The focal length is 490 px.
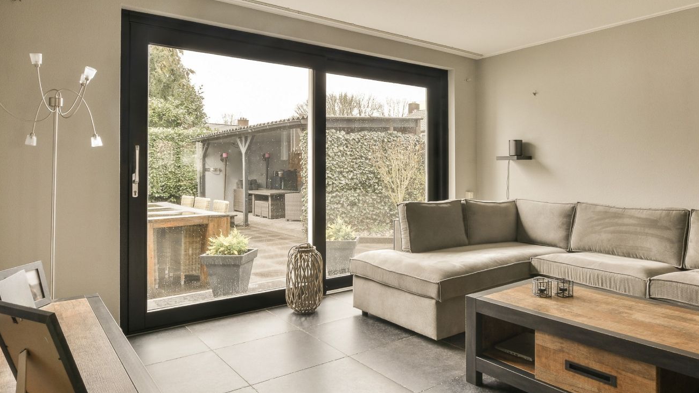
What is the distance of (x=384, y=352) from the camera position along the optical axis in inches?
124

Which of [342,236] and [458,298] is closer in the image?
[458,298]

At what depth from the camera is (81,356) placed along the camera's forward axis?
1821 millimetres

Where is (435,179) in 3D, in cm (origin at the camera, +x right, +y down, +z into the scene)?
(96, -19, 537)

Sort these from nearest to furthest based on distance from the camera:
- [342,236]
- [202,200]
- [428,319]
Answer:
[428,319], [202,200], [342,236]

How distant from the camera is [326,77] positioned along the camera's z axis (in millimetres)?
4539

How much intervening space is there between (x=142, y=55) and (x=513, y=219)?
3409 mm

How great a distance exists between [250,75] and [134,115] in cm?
99

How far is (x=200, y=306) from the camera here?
154 inches

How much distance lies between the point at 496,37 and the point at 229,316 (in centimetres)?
349

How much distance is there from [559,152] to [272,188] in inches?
109

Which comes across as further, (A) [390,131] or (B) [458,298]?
(A) [390,131]

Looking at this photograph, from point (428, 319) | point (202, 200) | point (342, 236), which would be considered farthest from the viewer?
point (342, 236)

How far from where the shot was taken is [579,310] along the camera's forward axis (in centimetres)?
236

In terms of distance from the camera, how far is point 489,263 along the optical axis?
3.55 metres

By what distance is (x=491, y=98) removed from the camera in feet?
17.5

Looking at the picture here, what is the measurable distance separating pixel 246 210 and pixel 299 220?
0.50 m

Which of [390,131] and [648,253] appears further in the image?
[390,131]

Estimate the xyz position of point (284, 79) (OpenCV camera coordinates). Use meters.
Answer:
(-0.56, -1.03, 4.35)

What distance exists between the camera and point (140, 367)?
1.70 m

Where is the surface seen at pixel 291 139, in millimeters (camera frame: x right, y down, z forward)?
(-506, -507, 4416)

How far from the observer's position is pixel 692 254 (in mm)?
3372

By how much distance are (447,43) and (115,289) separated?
368 centimetres
